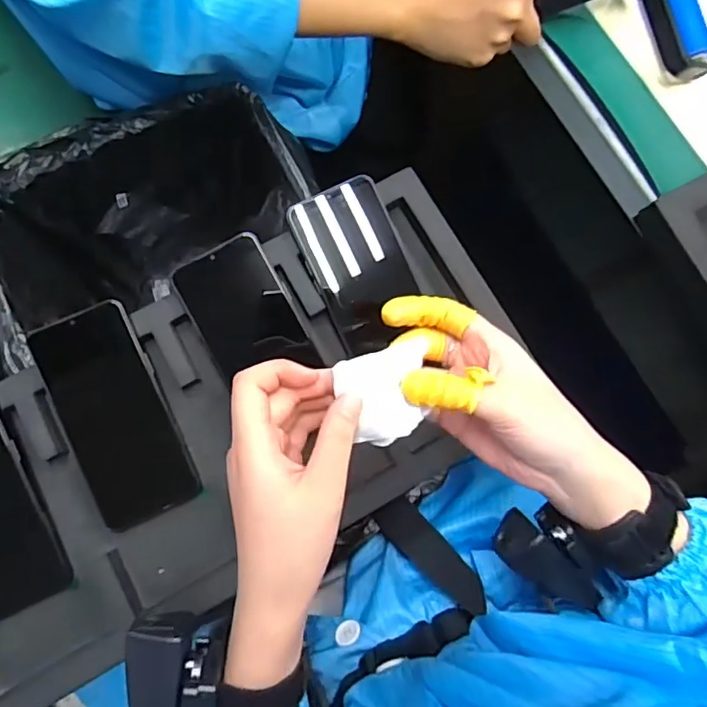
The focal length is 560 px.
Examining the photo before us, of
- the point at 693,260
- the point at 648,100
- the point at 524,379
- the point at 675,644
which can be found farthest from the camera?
the point at 648,100

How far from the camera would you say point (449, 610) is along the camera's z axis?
0.439 m

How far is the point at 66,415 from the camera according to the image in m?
0.419

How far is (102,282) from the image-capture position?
2.207 ft

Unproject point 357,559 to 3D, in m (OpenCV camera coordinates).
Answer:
(0.002, 0.174, 0.498)

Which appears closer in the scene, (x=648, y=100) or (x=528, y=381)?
(x=528, y=381)

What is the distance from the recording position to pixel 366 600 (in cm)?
46.2

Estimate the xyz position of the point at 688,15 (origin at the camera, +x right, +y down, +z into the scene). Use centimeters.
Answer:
(25.5, -25.9, 41.7)

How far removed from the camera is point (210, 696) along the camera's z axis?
0.897 ft

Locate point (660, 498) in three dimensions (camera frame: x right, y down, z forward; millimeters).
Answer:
(170, 78, 329)

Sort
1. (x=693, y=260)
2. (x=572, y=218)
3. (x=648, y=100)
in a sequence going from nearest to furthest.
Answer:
1. (x=693, y=260)
2. (x=648, y=100)
3. (x=572, y=218)

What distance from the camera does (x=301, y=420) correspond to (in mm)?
337

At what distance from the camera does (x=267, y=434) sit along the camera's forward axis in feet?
0.943

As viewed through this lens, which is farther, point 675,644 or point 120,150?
point 120,150

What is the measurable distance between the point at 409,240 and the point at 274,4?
0.210 metres

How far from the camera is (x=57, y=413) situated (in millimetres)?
419

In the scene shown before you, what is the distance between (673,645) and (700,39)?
413 mm

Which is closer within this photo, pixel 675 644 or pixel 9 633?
pixel 675 644

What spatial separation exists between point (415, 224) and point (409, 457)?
190 millimetres

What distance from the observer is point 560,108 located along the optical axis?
454 mm

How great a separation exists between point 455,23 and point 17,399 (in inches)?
17.05

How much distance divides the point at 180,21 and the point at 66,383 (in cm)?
28.0

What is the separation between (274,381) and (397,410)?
73 millimetres
